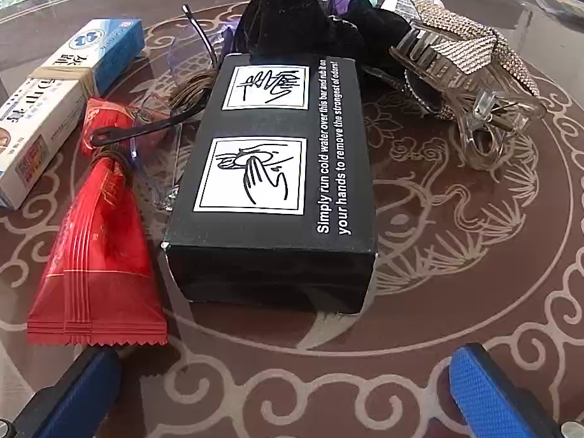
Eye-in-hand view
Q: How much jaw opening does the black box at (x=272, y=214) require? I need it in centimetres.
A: 5.6
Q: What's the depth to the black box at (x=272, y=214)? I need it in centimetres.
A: 10.5
